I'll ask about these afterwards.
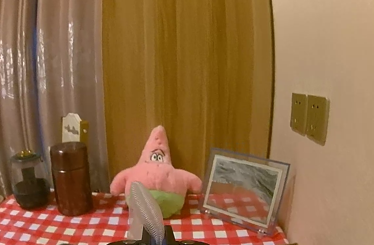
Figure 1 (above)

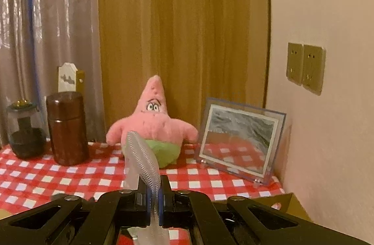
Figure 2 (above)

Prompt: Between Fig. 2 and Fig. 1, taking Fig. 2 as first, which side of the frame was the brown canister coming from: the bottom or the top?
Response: the top

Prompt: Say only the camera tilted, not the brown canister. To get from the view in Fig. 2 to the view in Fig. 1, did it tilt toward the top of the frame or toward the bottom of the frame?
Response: toward the top of the frame

